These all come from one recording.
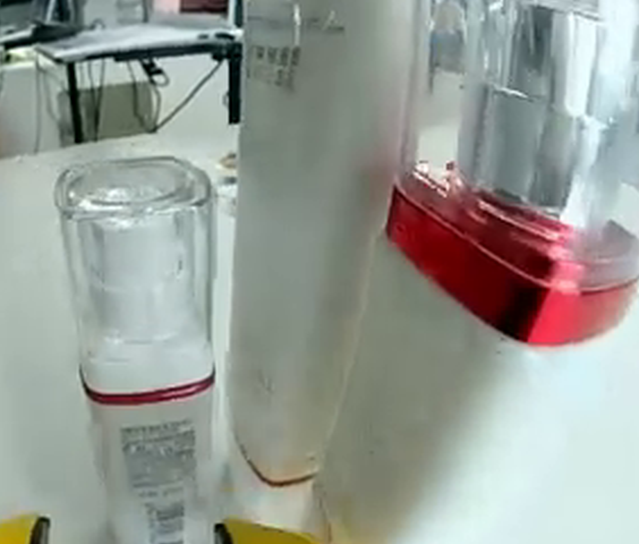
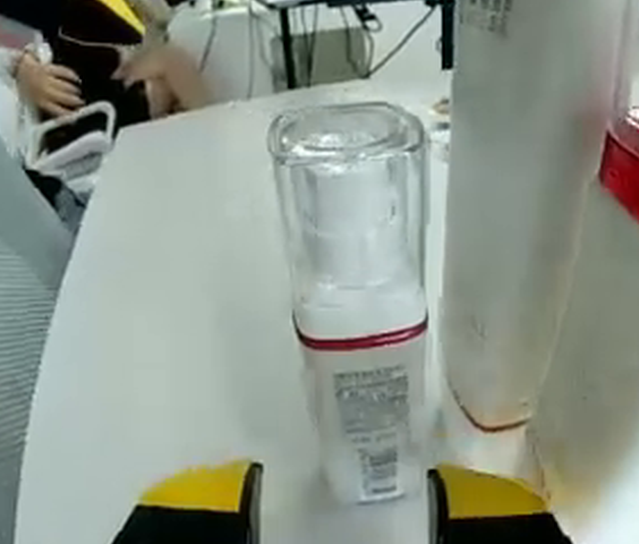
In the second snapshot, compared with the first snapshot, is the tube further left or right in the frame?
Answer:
Right
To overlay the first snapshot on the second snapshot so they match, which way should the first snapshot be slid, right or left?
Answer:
Right
